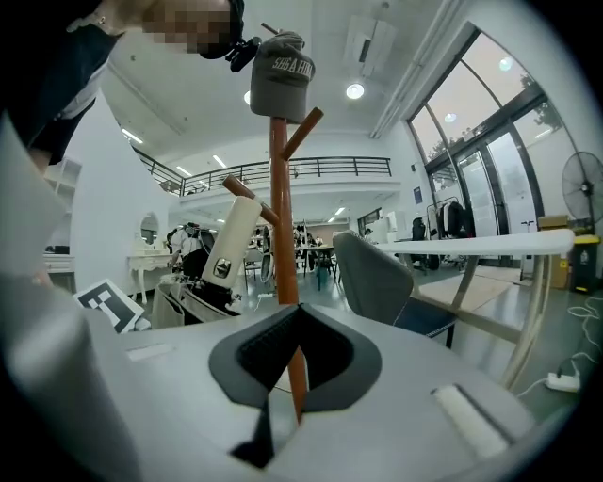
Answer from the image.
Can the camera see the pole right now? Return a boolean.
True
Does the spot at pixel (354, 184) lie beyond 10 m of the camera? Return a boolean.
False
